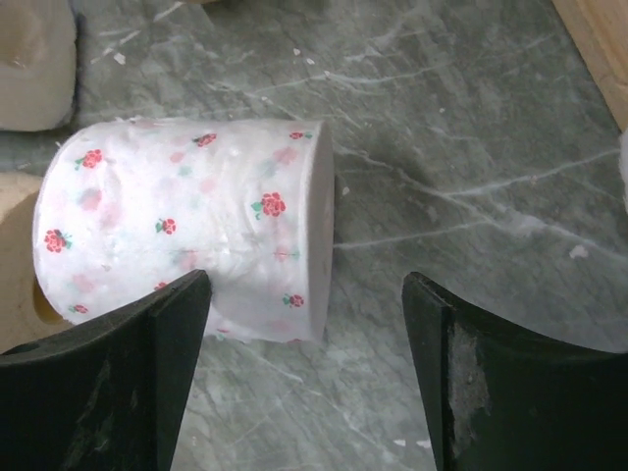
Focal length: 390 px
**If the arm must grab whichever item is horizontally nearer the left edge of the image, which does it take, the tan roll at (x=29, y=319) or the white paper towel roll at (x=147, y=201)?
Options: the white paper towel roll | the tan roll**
the tan roll

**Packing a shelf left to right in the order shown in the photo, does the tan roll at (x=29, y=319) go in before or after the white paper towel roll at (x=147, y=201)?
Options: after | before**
before

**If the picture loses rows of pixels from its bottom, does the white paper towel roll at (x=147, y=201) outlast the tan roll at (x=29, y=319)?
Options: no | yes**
yes

